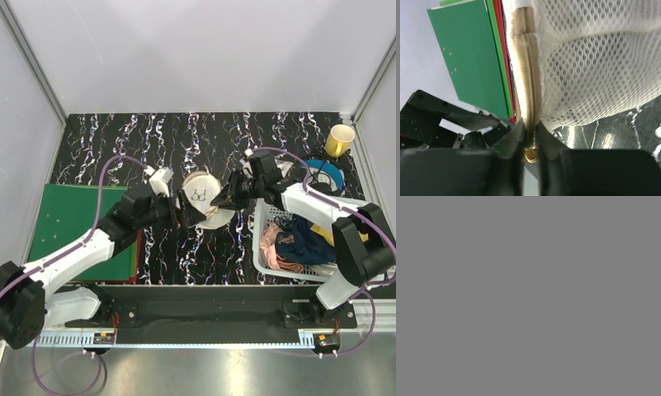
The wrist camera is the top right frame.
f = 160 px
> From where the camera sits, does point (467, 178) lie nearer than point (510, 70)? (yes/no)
yes
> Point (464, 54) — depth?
~46.2 centimetres
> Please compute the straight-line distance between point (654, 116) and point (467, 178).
~20.4 centimetres
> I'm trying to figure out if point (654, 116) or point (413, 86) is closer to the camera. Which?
point (654, 116)
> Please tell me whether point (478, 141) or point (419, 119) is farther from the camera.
point (478, 141)
